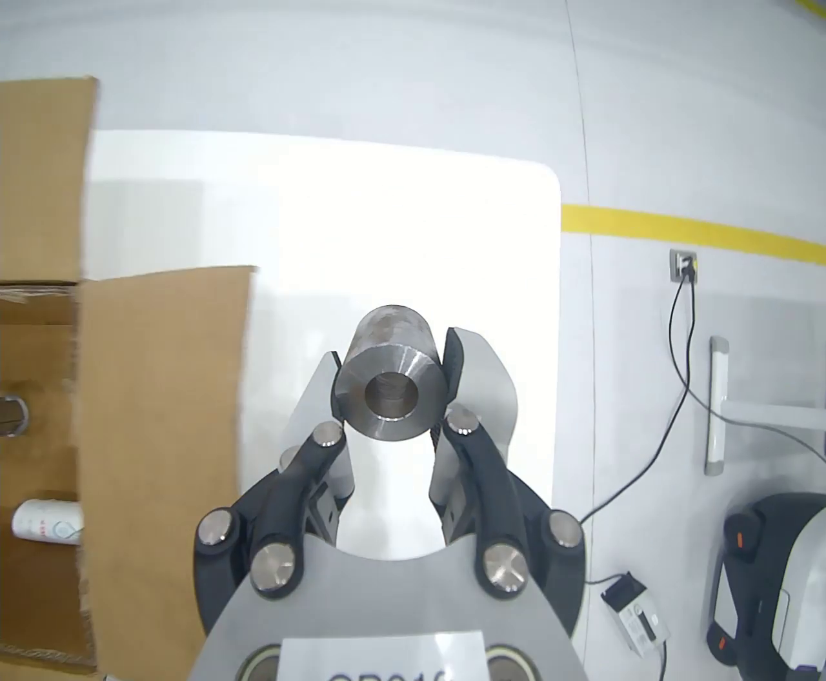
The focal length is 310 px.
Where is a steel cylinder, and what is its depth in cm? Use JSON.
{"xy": [391, 386], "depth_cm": 11.3}
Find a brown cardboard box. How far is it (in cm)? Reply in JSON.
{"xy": [124, 372], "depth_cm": 16.3}
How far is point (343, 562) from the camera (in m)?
0.061
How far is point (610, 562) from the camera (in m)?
0.911
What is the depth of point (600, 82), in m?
1.066
